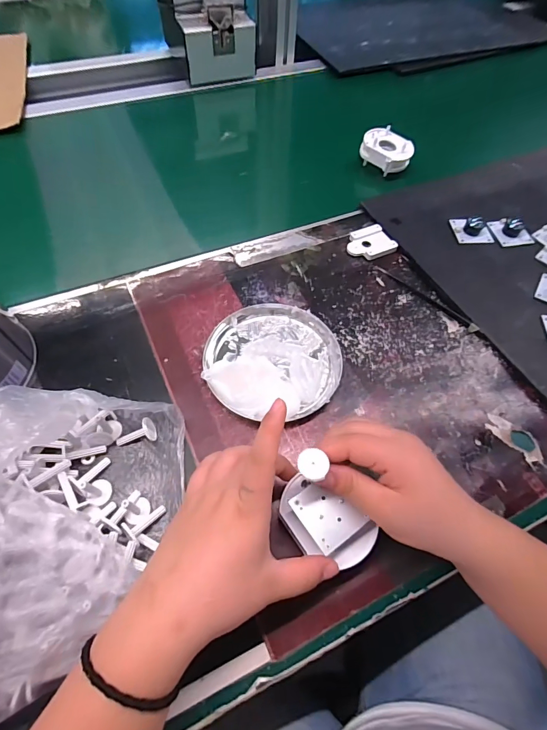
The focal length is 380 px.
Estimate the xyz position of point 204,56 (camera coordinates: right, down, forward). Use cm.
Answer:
(-11.7, -51.8, 64.1)

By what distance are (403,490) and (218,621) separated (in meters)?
0.130

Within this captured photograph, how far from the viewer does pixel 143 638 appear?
0.194 metres

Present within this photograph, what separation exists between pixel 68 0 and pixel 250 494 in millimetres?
1332

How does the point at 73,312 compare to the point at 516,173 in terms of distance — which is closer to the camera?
the point at 73,312

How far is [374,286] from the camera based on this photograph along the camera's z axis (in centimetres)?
43.0

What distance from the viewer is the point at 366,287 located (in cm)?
42.9

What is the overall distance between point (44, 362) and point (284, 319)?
238 millimetres

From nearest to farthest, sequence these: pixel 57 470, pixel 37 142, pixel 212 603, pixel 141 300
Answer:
pixel 212 603, pixel 57 470, pixel 141 300, pixel 37 142

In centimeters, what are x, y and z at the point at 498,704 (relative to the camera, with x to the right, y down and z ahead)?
(22.4, 33.8, 37.9)

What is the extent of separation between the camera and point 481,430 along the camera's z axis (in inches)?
13.47

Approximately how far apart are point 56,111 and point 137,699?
0.768 meters

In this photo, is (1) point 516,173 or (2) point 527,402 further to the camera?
(1) point 516,173

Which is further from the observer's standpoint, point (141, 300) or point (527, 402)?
point (141, 300)

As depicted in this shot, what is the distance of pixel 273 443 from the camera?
235 mm

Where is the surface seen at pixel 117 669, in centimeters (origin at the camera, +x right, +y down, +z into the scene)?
(-7.7, 15.0, 18.8)

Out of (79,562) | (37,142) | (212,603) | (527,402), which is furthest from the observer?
(37,142)

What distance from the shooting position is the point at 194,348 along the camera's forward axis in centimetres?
37.8

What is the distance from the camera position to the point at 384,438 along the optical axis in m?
0.245

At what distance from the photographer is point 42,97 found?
25.28 inches

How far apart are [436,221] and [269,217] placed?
63.8 cm

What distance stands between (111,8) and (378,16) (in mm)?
976

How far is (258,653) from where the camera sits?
0.836 feet
